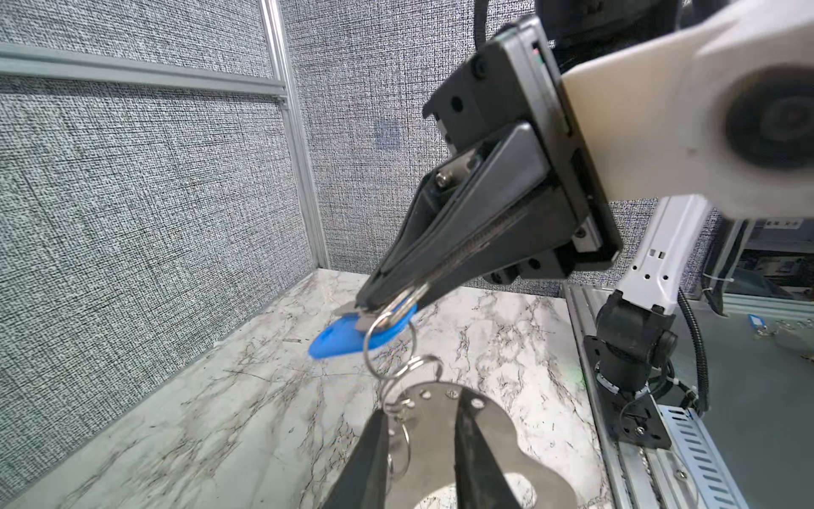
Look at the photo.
| the blue tag seen at [332, 343] forward distance from tips along the gripper's axis | 1.6 cm |
| left or right from the jaws to the blue tag seen at [332, 343] | Left |
| in-hand camera vertical offset from the tool axis to the blue tag seen at [332, 343] | 1.9 cm up |
